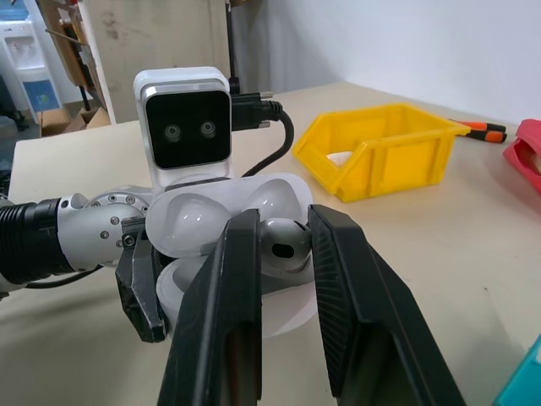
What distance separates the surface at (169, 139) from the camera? approximately 16.5 cm
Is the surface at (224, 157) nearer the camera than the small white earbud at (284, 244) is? no
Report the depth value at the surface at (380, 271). approximately 6.7 cm
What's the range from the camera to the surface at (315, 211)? approximately 9.2 cm
